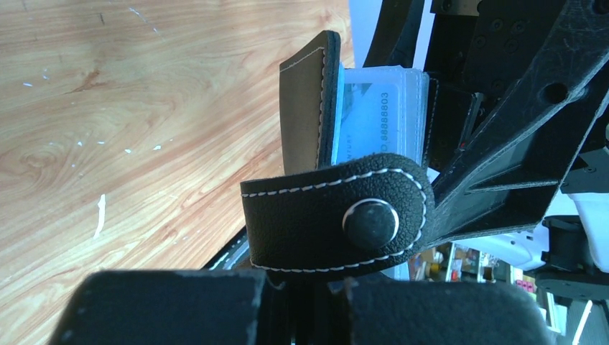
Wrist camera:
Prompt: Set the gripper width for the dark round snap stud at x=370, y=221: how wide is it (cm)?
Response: Roughly 1.4 centimetres.

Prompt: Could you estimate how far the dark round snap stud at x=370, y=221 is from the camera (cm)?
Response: Roughly 7.8 centimetres.

